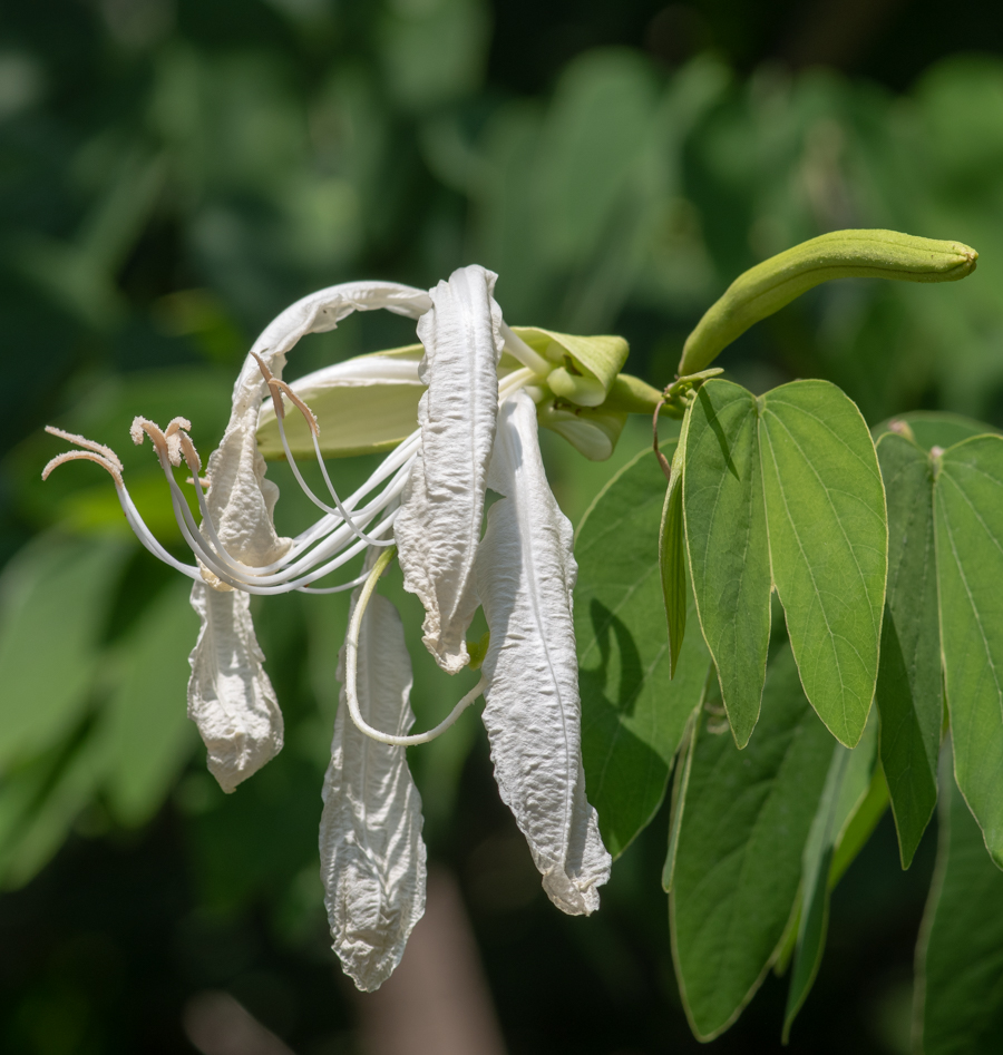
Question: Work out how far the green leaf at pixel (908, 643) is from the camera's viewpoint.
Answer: Approximately 20.1 cm.

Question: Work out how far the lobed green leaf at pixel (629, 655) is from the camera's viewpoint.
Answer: Approximately 20.2 cm.

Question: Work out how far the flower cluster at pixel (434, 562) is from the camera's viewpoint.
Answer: Approximately 17.6 cm.

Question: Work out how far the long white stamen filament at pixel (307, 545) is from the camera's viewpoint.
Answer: Approximately 19.7 cm.

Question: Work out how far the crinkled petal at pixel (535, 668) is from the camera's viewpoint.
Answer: Approximately 17.4 cm.

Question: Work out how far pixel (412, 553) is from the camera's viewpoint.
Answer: Approximately 17.7 cm.

